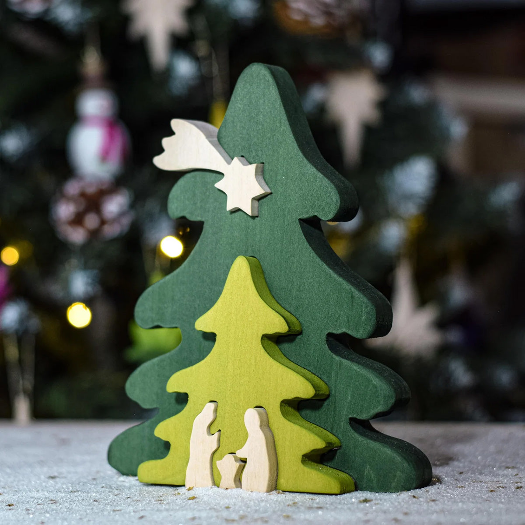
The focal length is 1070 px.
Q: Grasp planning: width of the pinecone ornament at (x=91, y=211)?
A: 2.2 inches
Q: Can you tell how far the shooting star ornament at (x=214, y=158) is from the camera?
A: 21.3 inches
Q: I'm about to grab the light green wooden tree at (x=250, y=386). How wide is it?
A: 4.4 inches
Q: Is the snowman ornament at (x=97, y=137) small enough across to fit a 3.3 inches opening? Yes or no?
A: Yes
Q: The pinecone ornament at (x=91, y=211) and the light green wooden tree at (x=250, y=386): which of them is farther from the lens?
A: The pinecone ornament
